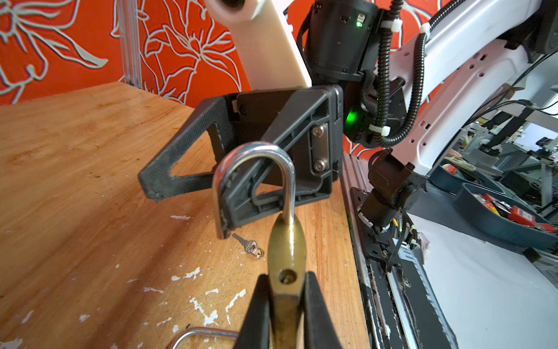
between the spot at pixel <86, 21> and the spot at pixel <117, 170> which is further from camera
Format: JSON Answer: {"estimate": "spot at pixel <86, 21>"}
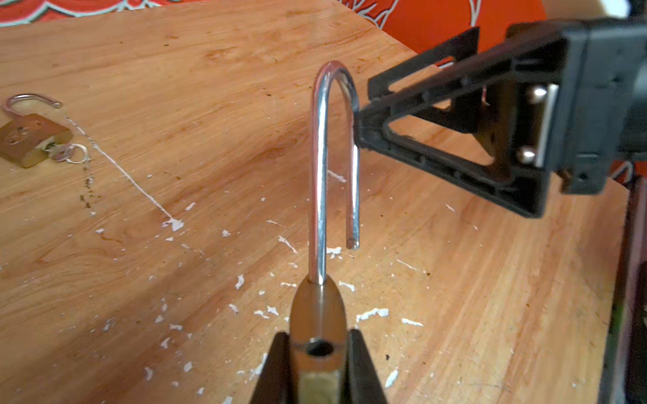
between the spot at pixel <160, 366> and the spot at pixel <480, 266> which is further from camera
Format: JSON Answer: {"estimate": "spot at pixel <480, 266>"}
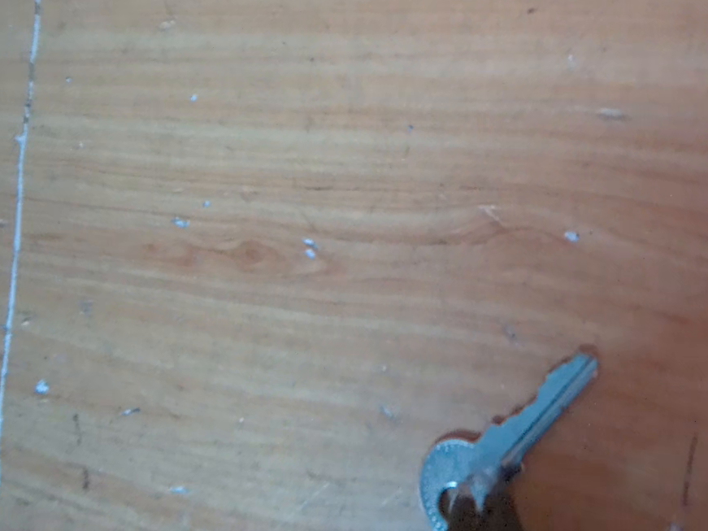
between the spot at pixel <607, 219> and the spot at pixel <85, 398> which is further from camera
Format: JSON Answer: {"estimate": "spot at pixel <85, 398>"}
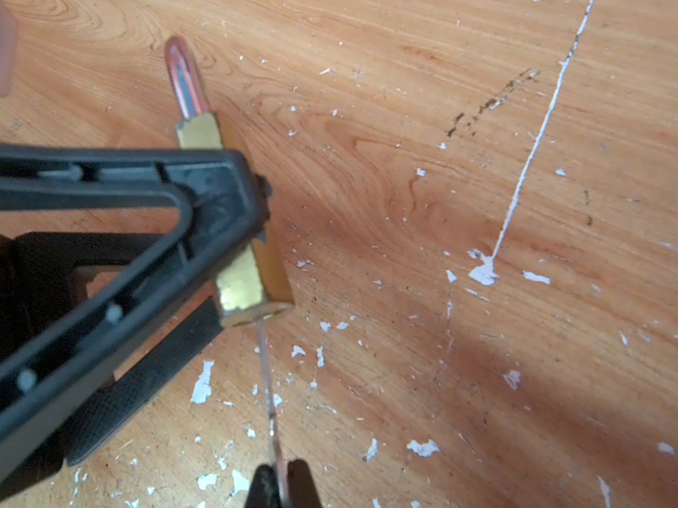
between the spot at pixel <167, 158> and the spot at pixel <538, 206> which is further from camera
Format: JSON Answer: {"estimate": "spot at pixel <538, 206>"}
